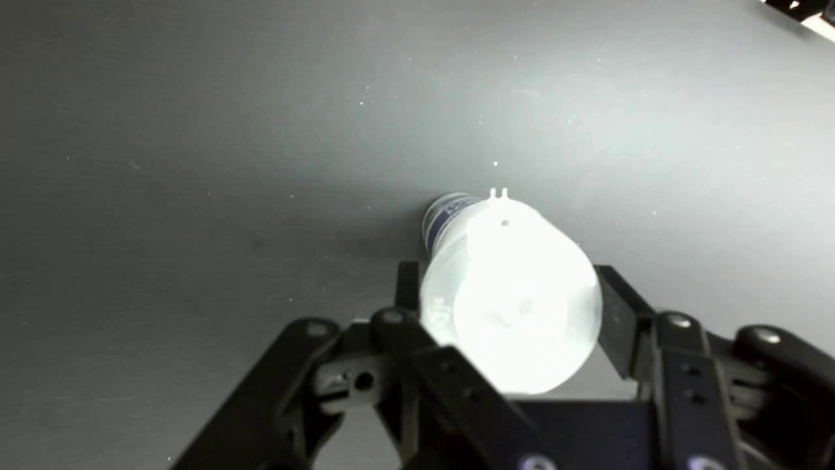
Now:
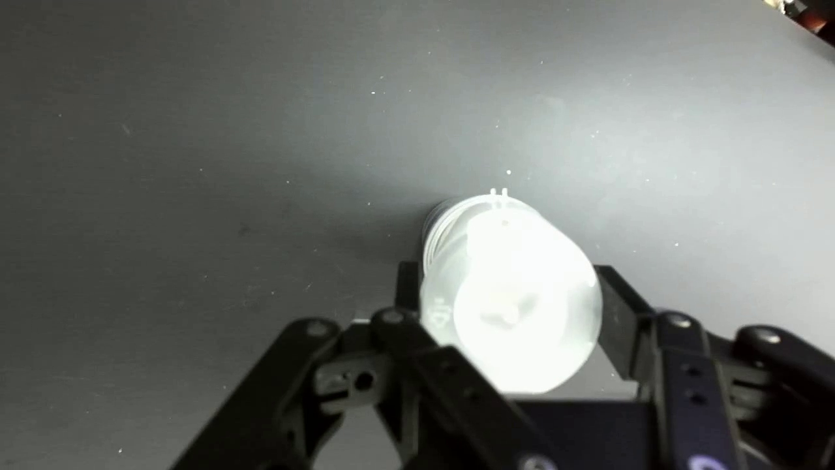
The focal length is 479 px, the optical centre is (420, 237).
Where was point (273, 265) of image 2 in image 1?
[287, 273]
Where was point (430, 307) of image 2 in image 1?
moved
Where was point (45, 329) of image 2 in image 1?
[82, 357]
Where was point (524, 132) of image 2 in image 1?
[506, 124]
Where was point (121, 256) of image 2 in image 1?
[143, 282]
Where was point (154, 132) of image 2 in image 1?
[158, 163]
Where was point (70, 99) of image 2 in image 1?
[73, 140]
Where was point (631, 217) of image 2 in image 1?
[612, 192]
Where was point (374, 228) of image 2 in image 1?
[376, 228]
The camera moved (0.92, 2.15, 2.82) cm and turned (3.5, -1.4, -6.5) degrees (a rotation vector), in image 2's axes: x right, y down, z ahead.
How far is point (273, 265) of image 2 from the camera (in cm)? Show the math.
In image 1: (287, 273)
Lens distortion: small
With the camera's turn undone = (287, 273) rotated by (-3.5, 1.4, 6.5) degrees = (294, 288)
Disparity in y = 288 - 265 = 23 px
Pixels from centre = 288 - 237 = 51 px
Depth = (focal length * move down - pixels from centre * move ahead) / disparity = (479 * 2.15 - 51 * 2.82) / 23 = (1029.85 - 143.82) / 23 = 886.03 / 23 = 38.5 cm
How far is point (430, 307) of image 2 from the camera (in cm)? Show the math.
In image 1: it moved, so can't triangulate
Estimated depth: about 16.2 cm
